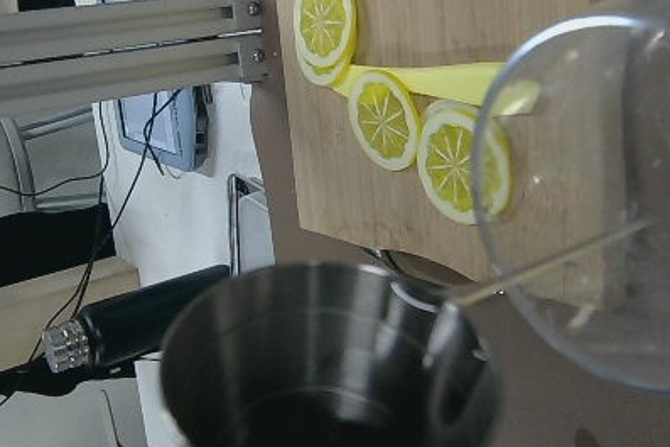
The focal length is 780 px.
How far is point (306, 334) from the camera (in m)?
0.185
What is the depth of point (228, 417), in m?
0.179
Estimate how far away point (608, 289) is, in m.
0.153
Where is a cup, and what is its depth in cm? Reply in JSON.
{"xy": [329, 392], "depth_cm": 18.7}
